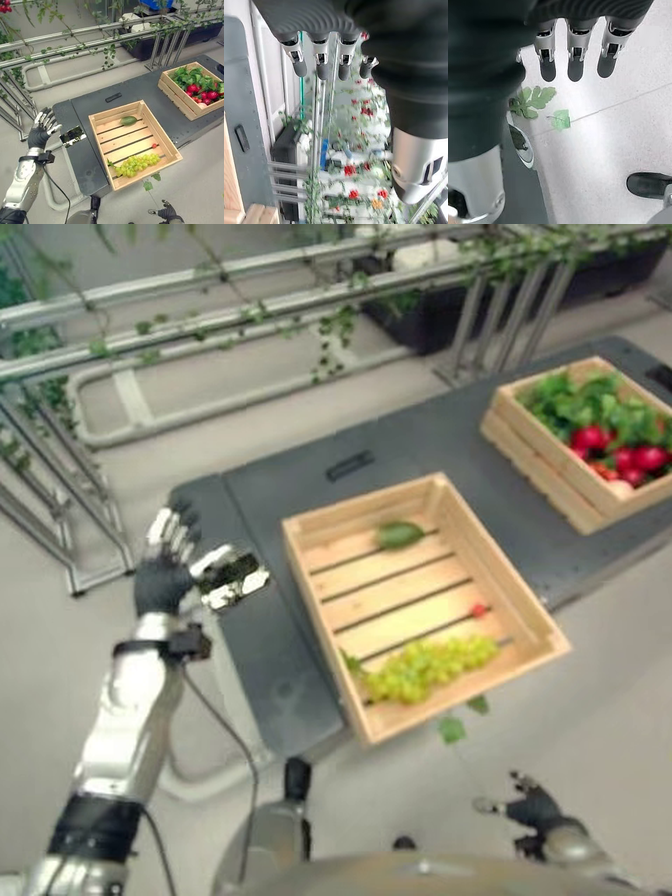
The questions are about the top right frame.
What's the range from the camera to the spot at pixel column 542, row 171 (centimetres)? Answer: about 66.8 cm
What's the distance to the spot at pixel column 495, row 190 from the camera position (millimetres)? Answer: about 78 mm
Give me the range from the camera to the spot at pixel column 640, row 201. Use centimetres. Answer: about 57.2 cm
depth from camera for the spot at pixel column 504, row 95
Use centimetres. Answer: about 6.1 cm
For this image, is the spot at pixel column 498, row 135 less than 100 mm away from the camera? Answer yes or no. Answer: yes
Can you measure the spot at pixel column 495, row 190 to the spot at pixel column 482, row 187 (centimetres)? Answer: about 0.8 cm
